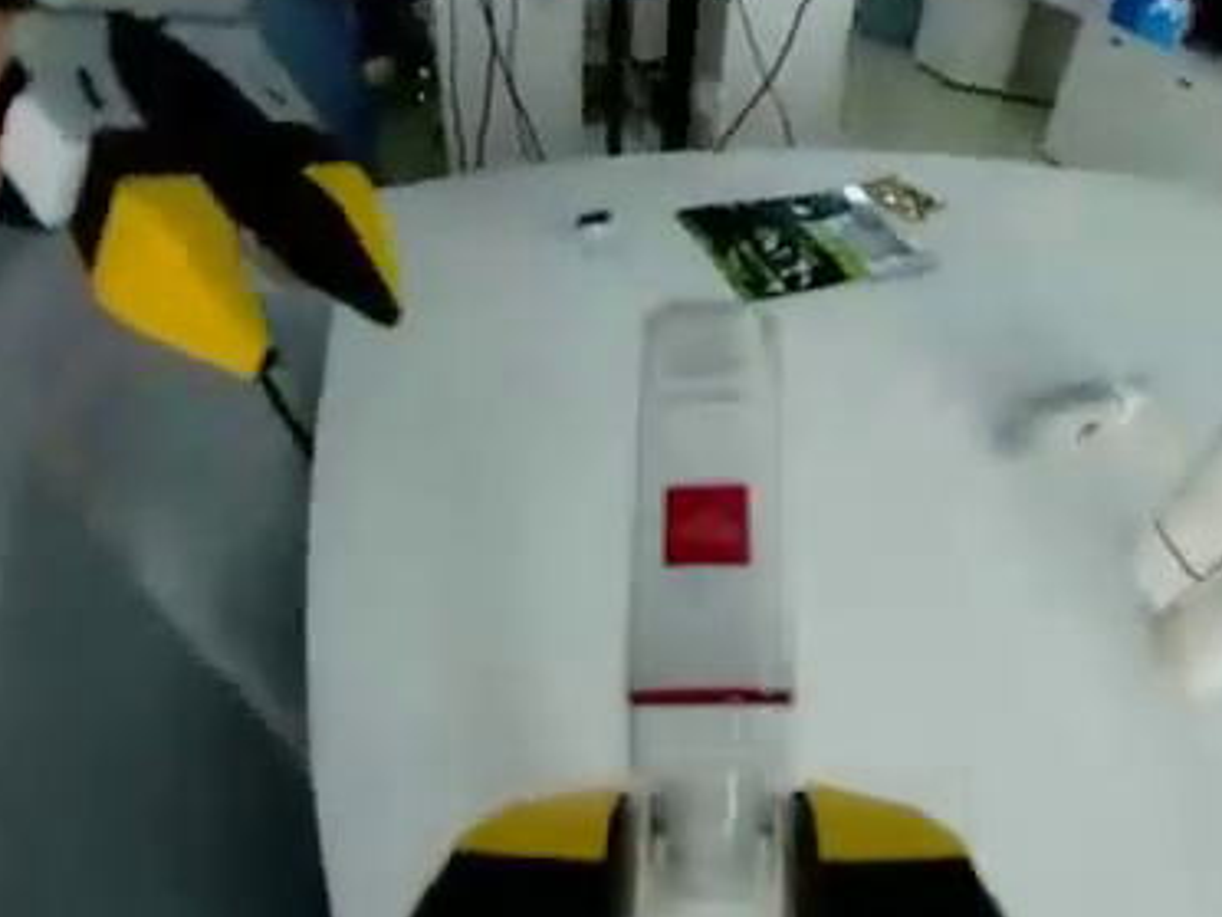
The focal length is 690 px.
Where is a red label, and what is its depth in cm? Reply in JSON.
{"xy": [707, 540], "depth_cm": 11.7}
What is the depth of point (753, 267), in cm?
42.4
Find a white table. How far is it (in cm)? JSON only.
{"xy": [924, 701], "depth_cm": 25.5}
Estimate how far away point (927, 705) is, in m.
0.255
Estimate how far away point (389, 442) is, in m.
0.310
